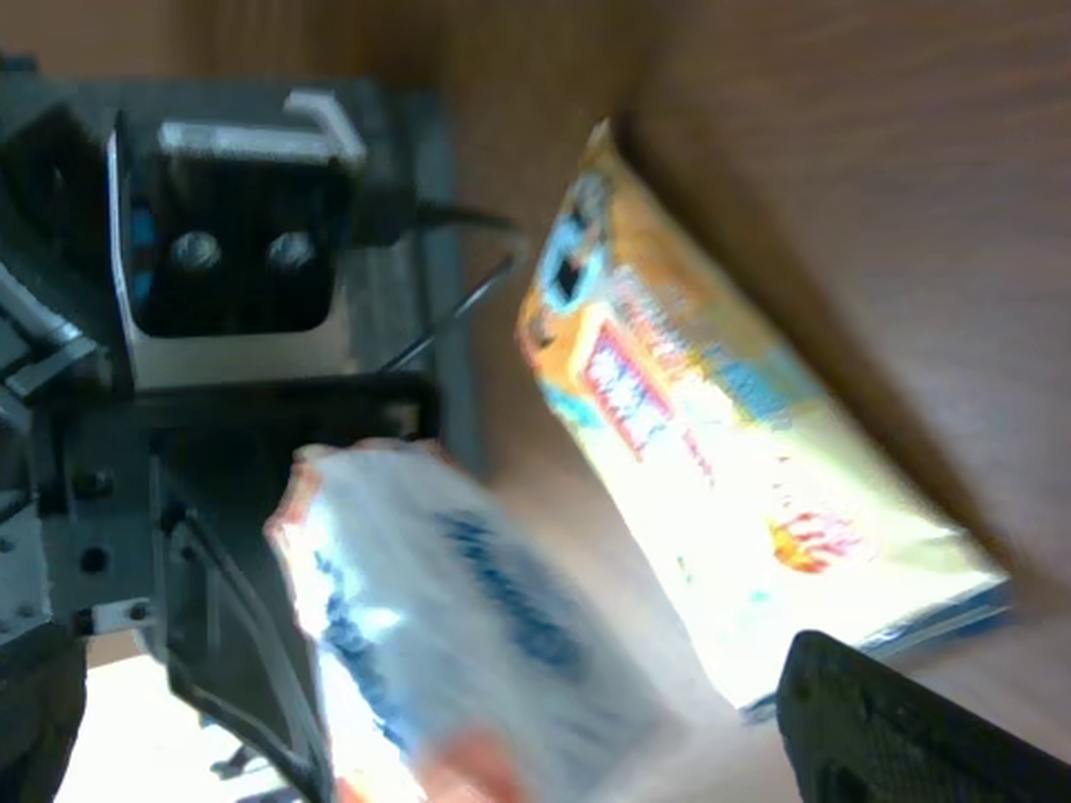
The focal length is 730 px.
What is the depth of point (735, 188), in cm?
25.7
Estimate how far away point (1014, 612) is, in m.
0.20
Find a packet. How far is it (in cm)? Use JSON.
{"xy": [795, 538], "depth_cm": 23.7}
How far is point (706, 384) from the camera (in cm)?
25.1
